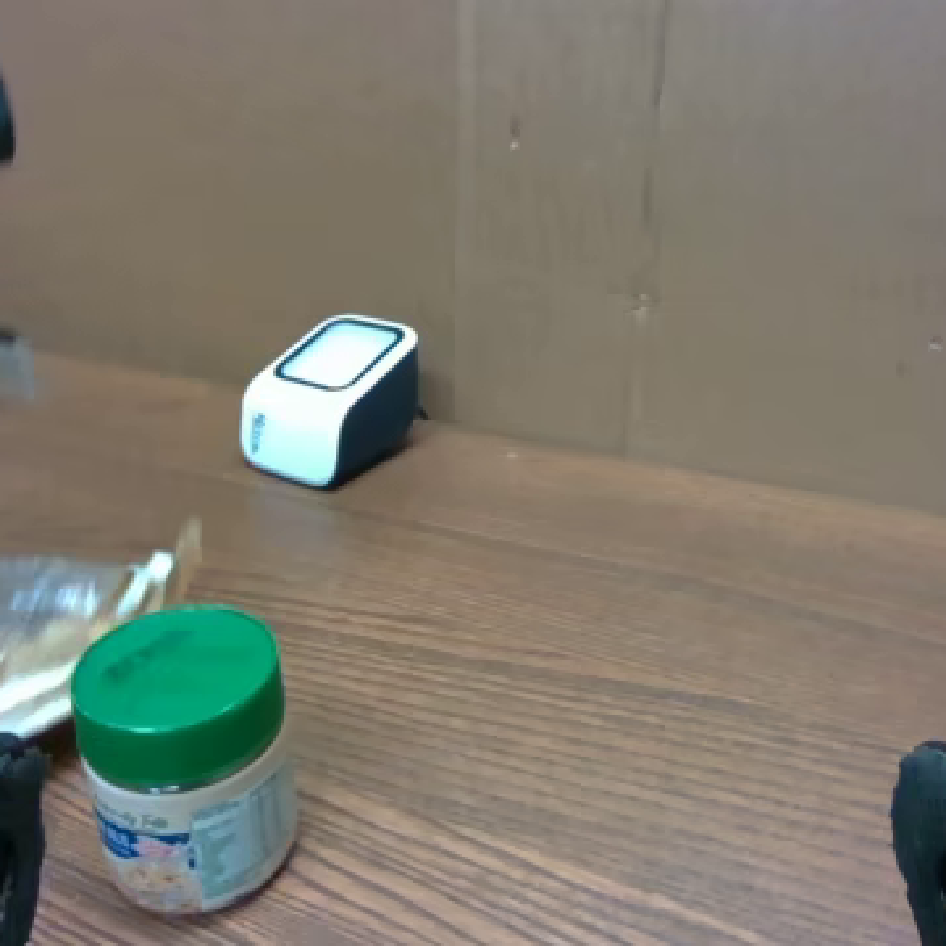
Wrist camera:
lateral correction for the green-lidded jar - left
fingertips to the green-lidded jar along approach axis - 0.139 m
